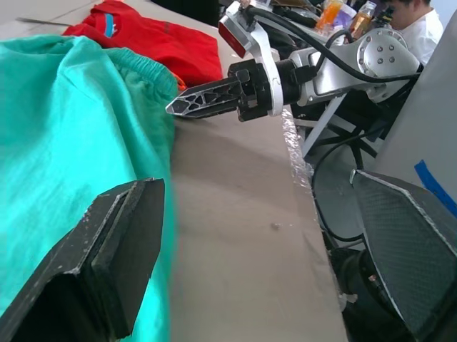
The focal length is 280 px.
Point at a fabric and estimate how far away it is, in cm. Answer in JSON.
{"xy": [170, 48], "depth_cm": 41.8}
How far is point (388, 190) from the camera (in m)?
0.08
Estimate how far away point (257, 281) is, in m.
0.20
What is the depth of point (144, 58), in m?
0.30
